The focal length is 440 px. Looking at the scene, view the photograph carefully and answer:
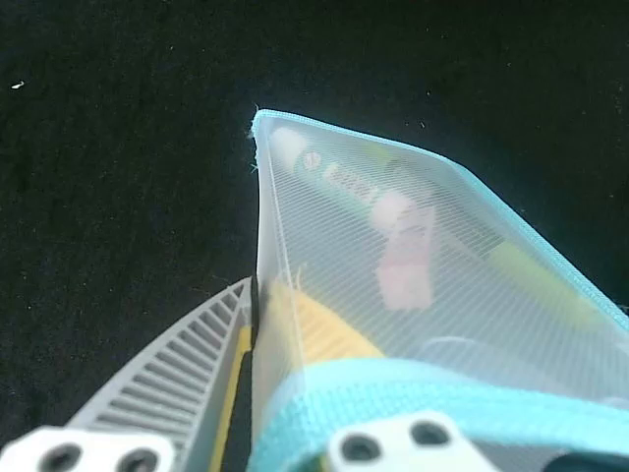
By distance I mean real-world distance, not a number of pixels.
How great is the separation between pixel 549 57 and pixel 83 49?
285 mm

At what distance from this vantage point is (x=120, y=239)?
257mm

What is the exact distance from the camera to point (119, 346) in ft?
0.833

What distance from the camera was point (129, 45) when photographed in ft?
0.866

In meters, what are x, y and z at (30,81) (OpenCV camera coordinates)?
(-0.165, -0.089, 0.259)

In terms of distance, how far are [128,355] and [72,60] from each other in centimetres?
17.5

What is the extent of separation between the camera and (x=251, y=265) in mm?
262

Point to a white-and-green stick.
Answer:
(330, 172)

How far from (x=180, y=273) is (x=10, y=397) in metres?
0.115

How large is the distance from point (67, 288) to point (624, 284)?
331 millimetres

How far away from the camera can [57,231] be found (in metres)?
0.255

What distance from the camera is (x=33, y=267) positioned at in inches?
9.95

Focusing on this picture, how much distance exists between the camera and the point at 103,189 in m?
0.258

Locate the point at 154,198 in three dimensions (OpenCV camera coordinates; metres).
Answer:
(-0.093, -0.021, 0.260)

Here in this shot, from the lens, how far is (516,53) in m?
0.279
